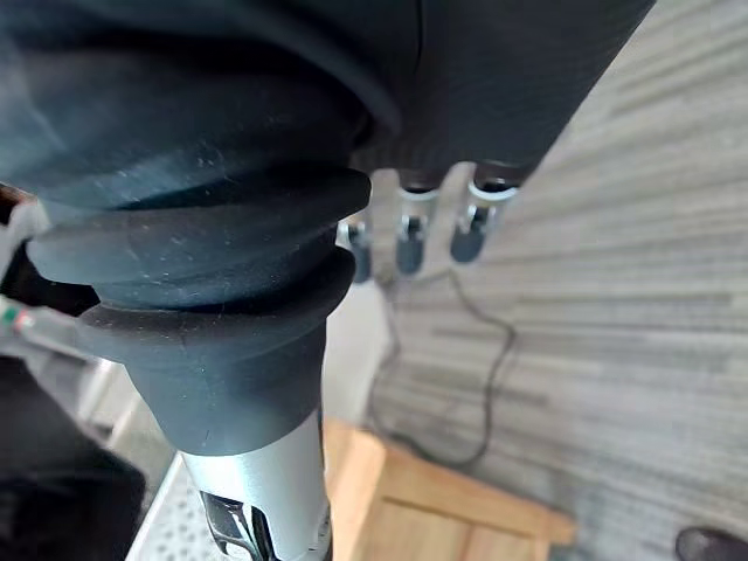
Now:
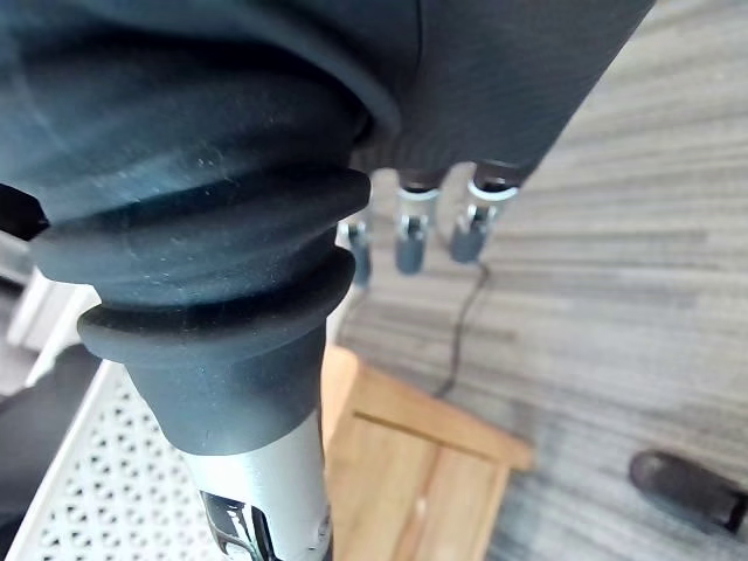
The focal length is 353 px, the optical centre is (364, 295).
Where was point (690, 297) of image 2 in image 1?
[720, 361]
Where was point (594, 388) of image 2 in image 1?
[632, 457]
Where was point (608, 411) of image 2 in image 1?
[648, 483]
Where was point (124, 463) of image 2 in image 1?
[185, 551]
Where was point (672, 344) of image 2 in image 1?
[708, 410]
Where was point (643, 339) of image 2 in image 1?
[678, 405]
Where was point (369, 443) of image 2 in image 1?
[400, 526]
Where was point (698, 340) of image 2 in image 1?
[734, 407]
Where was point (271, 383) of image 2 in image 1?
on the gripper
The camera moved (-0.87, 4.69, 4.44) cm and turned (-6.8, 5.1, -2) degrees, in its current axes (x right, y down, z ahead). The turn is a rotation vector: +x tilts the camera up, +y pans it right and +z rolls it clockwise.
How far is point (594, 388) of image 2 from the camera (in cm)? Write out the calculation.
Match in image 1: (632, 457)
Lens distortion: small
Without the rotation = (632, 457) rotated by (6.8, -5.1, 2) degrees = (571, 409)
Parallax in x = 571 - 594 = -23 px
Pixels from centre = 571 - 364 = 207 px
Depth = (focal length × move right - pixels from centre × move ahead) / parallax = (353 × (-0.87) - 207 × 4.44) / (-23) = (-307.11 - 919.08) / (-23) = -1226.19 / (-23) = 53.3 cm
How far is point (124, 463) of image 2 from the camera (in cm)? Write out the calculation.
Match in image 1: (185, 551)
Lens distortion: small
Without the rotation = (185, 551) rotated by (6.8, -5.1, 2) degrees = (151, 496)
Parallax in y = 496 - 463 = 33 px
Pixels from centre = 496 - 295 = 201 px
Depth = (focal length × move down - pixels from centre × move ahead) / parallax = (353 × 4.69 - 201 × 4.44) / 33 = (1655.57 - 892.44) / 33 = 763.13 / 33 = 23.1 cm
